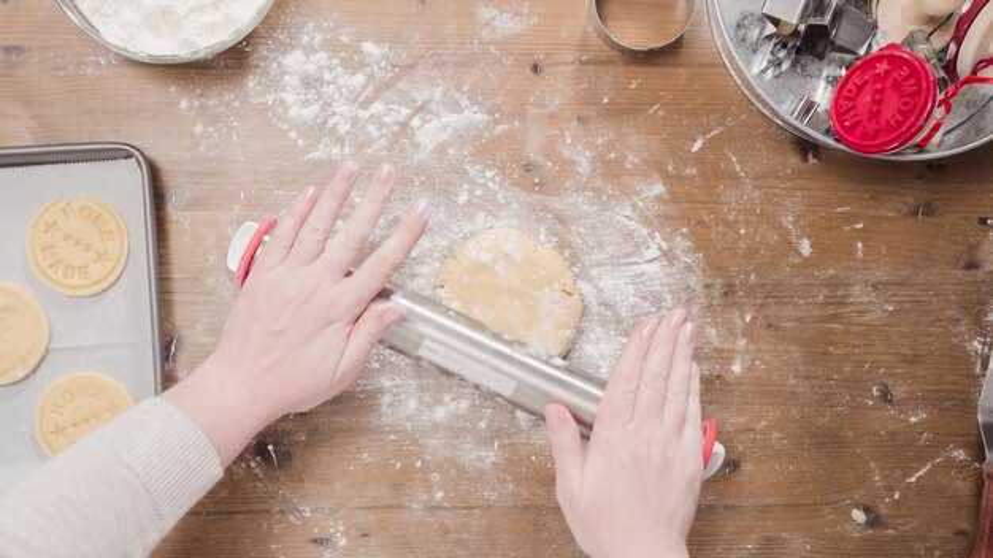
How far away does the unbaked cookie dough seen at [513, 289] sit from the point where this was shot, in m? Digits only.
=> 0.987
Can you tell how far the point at [29, 91] is from the camera, in m? Digits only.
=> 0.987
Is the separation between the stamped cookie seen at [78, 246] and the camera under 0.4 m? Yes or no?
=> No.
I'd like the distance from the camera to the stainless steel rolling pin seen at [470, 347]. I need it in m. Digits only.
=> 0.931
What's the range from the camera to the point at [148, 295], in m? Digits only.
=> 0.981
The point at [597, 197] is how far from the camera, in m? Digits only.
=> 1.012
What distance separates the point at [487, 241] from the camera, in m? Digits only.
=> 0.990
Estimate, in the real 3D scene, the distance from the stainless steel rolling pin seen at [470, 347] to the unbaked cookie dough seen at [513, 289]. I need it in m. Digits only.
=> 0.076
